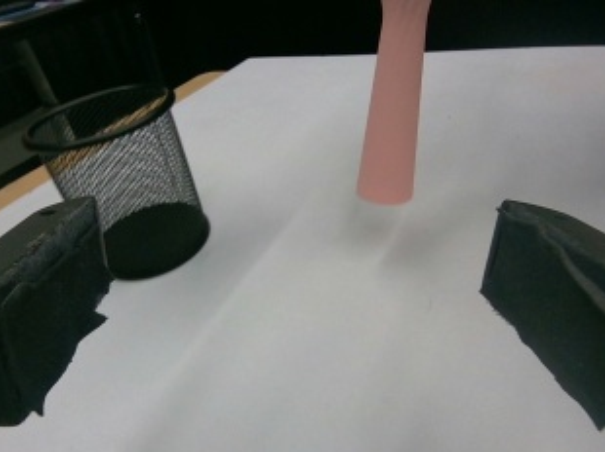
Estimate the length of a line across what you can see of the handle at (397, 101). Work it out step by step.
Physical span: about 2.3 cm
Endpoints: (372, 99), (418, 103)
Span in the image = sqrt((418 - 372)^2 + (103 - 99)^2) = 46 px
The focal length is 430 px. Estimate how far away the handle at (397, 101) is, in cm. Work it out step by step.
Depth = focal length * physical span / span in the image = 430 * 2.3 / 46 = 21.5 cm
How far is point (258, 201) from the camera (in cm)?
32.5
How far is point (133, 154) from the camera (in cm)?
23.0
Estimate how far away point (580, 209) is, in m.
0.252
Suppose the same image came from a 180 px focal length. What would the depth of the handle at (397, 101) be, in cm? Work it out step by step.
Depth = focal length * physical span / span in the image = 180 * 2.3 / 46 = 9.0 cm
